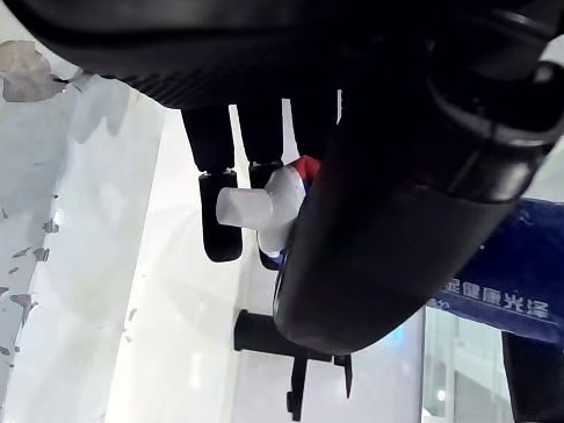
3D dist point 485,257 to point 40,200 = 150 mm
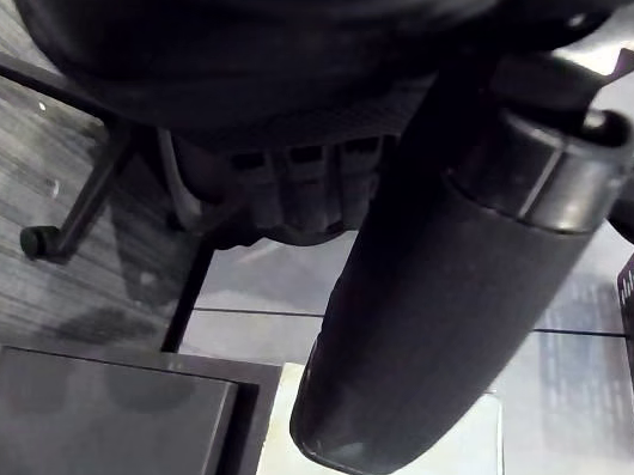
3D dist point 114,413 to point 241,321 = 633 mm
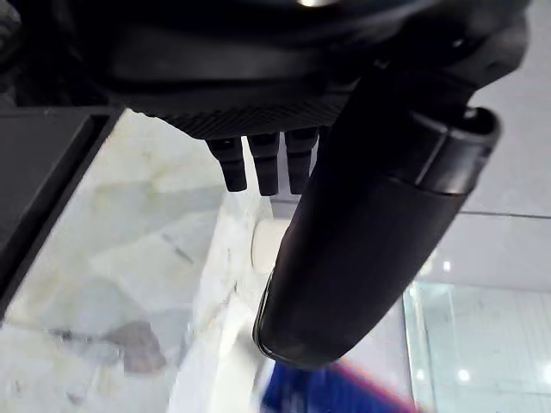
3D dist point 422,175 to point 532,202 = 769 mm
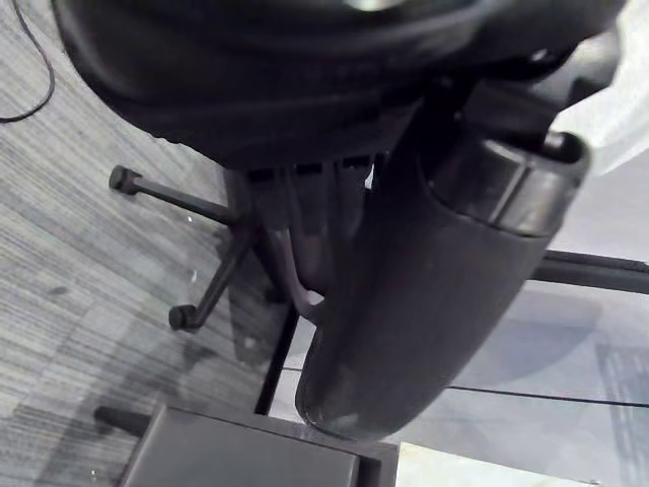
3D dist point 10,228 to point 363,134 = 742 mm
